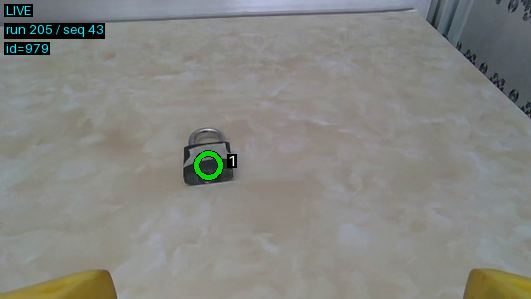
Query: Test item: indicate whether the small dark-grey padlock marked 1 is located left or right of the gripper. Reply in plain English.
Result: Left, no doubt.
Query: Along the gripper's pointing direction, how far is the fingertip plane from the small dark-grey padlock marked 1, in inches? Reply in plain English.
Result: 5.5 in in the pointing direction.
